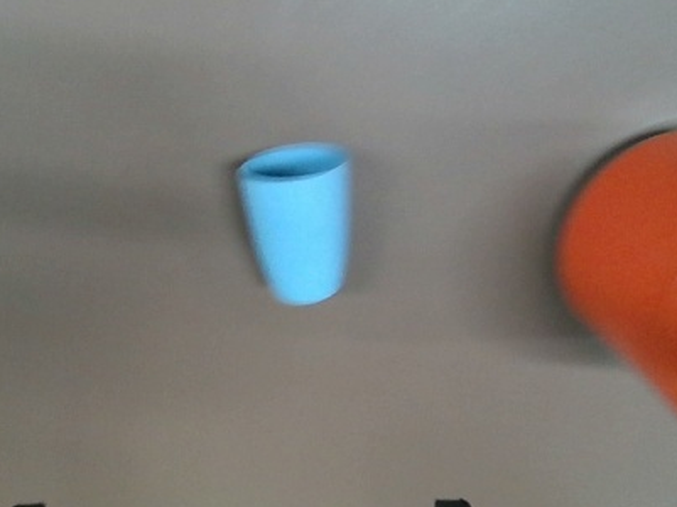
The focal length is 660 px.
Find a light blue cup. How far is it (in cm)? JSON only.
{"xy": [294, 186], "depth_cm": 45.1}
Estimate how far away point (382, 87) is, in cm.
49.0
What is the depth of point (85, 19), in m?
0.473
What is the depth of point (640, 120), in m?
0.496
